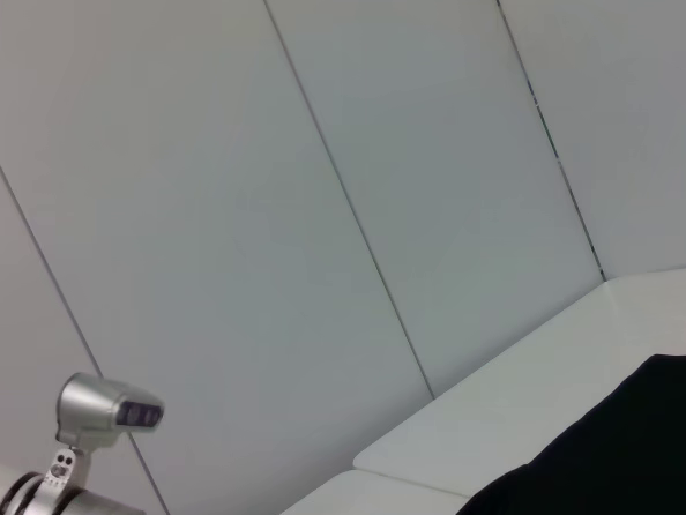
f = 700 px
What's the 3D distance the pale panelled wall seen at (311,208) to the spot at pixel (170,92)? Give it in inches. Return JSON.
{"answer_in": 9.1}
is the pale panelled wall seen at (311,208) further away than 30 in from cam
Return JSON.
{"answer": true}
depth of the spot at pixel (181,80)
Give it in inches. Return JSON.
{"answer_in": 34.3}
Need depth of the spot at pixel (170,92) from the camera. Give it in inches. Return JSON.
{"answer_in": 34.0}
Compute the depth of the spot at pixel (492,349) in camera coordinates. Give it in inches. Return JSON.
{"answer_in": 42.1}
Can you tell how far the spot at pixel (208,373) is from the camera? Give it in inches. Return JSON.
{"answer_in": 34.2}
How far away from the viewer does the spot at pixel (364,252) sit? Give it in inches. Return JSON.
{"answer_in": 38.5}
